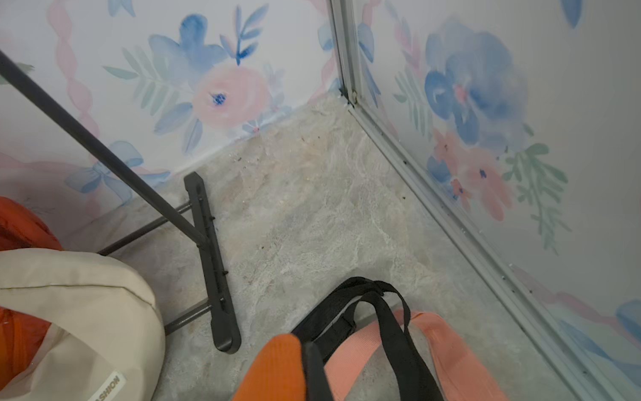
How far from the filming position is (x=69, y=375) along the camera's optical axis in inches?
14.14

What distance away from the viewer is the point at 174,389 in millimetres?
389

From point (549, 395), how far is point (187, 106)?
64.1cm

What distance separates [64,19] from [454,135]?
1.773 ft

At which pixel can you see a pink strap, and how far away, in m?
(458, 365), 0.329 m

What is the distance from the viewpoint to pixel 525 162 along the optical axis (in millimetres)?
285

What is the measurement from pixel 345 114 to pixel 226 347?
45.8 centimetres

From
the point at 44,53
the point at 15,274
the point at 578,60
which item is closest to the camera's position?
the point at 578,60

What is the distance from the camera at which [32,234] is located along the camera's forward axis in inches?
15.13

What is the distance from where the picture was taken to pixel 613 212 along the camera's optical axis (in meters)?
0.229

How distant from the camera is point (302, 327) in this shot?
38.9 centimetres

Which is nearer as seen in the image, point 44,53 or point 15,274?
point 15,274

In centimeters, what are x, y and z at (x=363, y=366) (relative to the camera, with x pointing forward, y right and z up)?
(35.6, 5.2, -19.0)

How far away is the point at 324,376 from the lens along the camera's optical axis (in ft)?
0.265

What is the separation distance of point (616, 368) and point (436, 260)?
187 millimetres

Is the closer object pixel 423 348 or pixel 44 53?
pixel 423 348

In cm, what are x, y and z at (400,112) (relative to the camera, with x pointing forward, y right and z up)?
(47.1, 12.9, 13.4)

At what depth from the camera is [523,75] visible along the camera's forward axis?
0.247 meters
